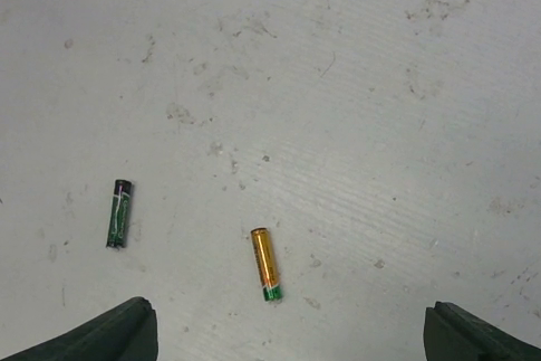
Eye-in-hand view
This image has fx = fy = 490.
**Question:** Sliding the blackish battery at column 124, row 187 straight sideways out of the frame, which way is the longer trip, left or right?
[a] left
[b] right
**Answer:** [b] right

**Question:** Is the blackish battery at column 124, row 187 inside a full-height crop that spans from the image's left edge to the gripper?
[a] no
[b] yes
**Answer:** [b] yes

